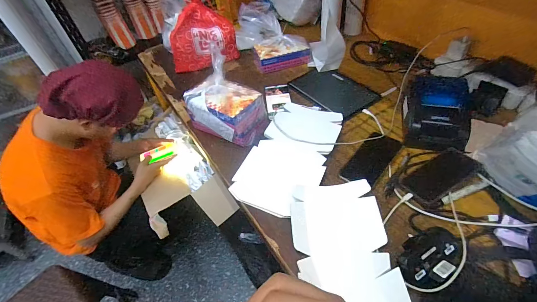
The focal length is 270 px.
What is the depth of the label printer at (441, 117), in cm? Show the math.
Opposite edges: (436, 76), (436, 150)
True size: about 17.5 cm
Size in pixels = 150 - 76 = 74 px
Depth = focal length * true size / size in pixels = 270 * 17.5 / 74 = 63.9 cm
